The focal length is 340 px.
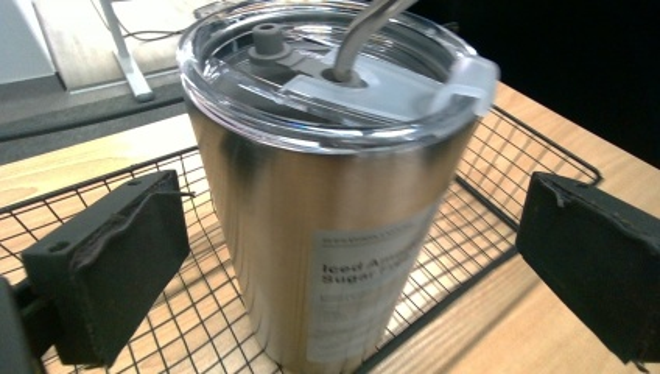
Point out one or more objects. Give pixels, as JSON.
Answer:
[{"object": "metal straw", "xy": [363, 31]}, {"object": "tumbler", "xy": [327, 203]}]

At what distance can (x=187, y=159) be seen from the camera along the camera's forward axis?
0.306m
